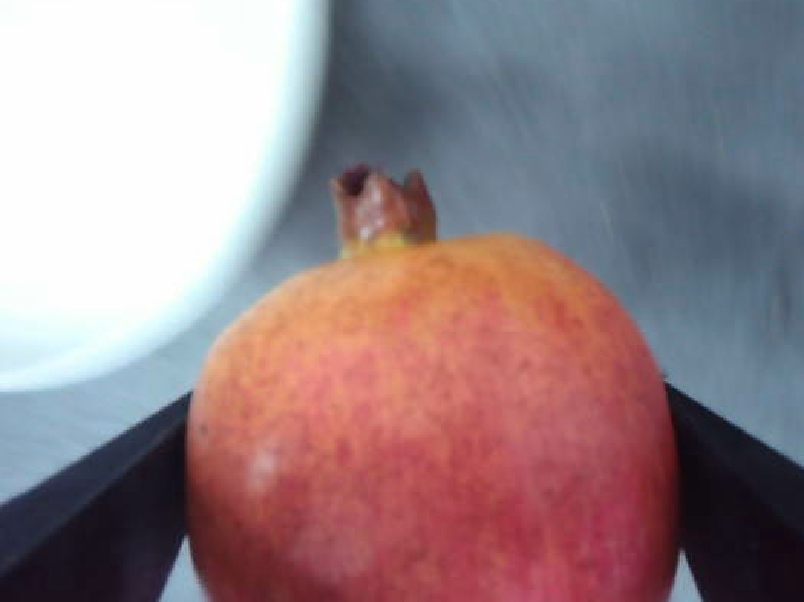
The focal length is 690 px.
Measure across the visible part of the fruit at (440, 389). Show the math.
Real span ≈ 6.6 cm
Edges: (196, 389), (665, 389)
Apparent span = 665 - 196 = 469 px
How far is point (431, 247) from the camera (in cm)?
9.9
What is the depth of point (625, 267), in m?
0.177
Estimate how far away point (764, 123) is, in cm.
16.7
